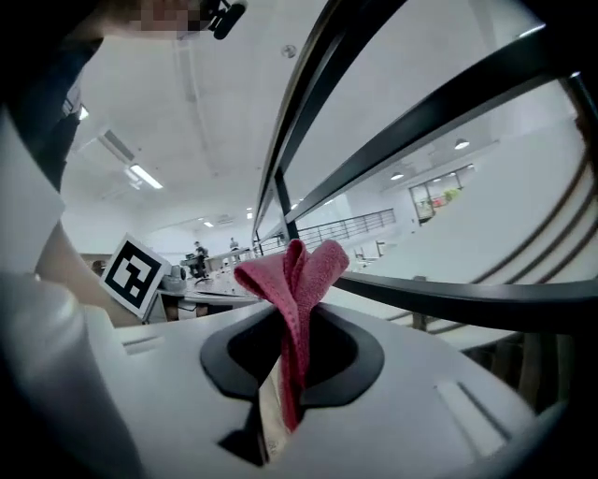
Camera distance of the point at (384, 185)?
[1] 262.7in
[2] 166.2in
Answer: 1
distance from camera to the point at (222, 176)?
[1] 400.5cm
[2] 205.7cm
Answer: 1
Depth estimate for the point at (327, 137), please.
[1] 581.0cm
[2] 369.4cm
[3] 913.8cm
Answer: 2
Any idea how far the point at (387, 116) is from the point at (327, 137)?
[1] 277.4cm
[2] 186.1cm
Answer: 2
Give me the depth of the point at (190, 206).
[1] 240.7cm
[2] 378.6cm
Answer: 2
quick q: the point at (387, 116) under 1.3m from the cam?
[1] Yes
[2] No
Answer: 2
